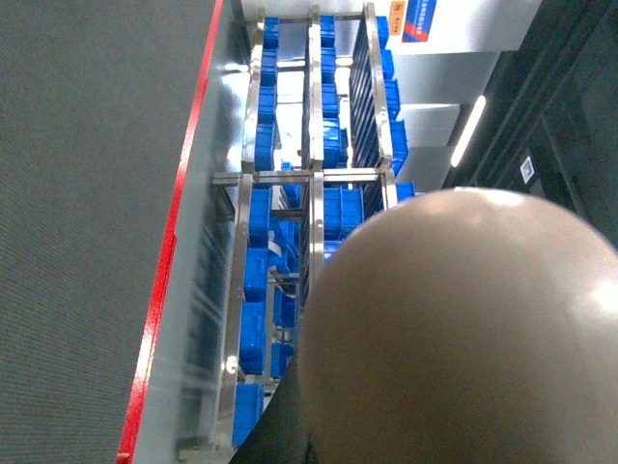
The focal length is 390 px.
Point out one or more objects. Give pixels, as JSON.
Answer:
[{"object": "steel shelf", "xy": [311, 174]}]

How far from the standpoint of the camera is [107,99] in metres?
0.30

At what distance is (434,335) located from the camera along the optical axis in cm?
7.3

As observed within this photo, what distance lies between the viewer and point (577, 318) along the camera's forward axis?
0.07 metres

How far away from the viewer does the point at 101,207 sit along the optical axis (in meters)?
0.30

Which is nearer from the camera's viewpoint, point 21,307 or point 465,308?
point 465,308

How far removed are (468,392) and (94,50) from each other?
0.33 m

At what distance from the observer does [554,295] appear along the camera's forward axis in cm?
7.2

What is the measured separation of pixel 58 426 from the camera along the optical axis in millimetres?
232

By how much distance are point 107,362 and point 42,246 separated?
0.325 feet

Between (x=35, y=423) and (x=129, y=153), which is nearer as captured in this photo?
(x=35, y=423)

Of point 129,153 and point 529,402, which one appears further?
point 129,153

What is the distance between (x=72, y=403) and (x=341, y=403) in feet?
0.79

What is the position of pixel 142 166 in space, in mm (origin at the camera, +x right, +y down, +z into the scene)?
(-163, -71, 365)

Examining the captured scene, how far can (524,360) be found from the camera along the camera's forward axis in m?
0.07

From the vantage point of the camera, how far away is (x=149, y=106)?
0.39m

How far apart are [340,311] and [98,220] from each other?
26.9cm

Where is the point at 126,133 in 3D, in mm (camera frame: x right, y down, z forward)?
(-165, -94, 340)
